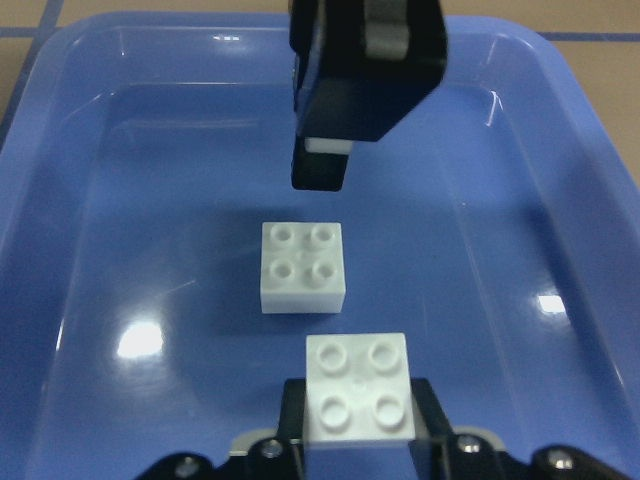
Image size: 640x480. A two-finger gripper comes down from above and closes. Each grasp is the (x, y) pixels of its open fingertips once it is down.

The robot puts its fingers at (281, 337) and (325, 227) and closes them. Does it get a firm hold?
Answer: Yes

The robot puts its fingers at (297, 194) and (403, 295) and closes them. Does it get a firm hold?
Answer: No

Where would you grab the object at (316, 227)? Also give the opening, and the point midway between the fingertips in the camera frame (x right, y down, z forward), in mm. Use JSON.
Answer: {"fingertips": [[233, 279], [366, 275]], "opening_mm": 55, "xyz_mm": [-9, 15, 191]}

